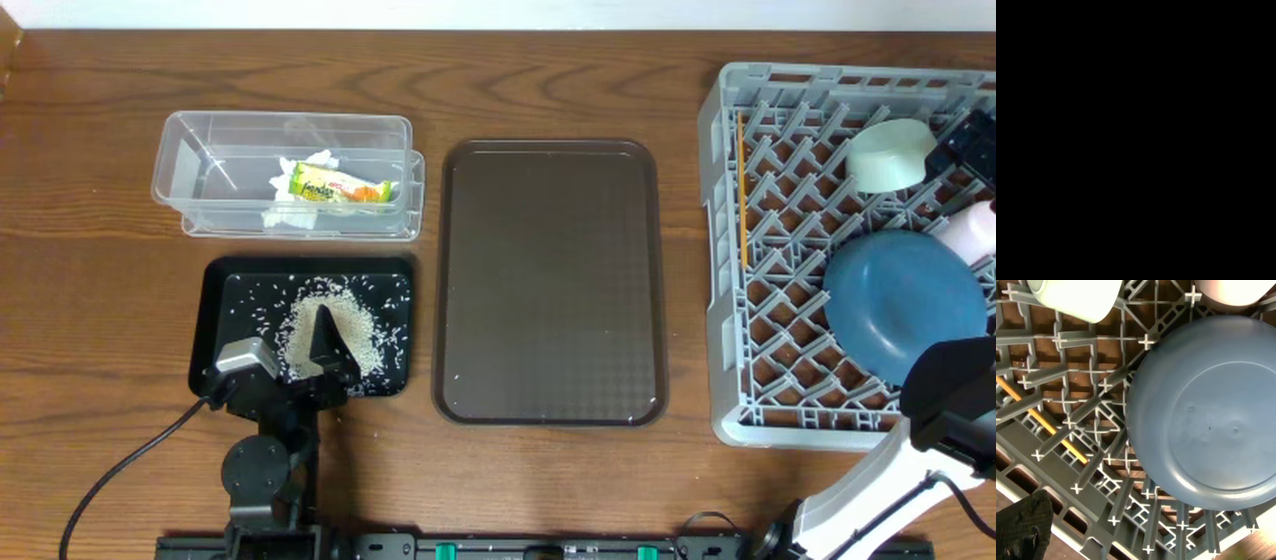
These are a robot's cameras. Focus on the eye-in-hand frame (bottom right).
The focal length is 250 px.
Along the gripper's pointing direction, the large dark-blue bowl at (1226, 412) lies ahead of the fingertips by 12.5 centimetres.
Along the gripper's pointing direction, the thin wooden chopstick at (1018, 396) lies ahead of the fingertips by 22.1 centimetres.
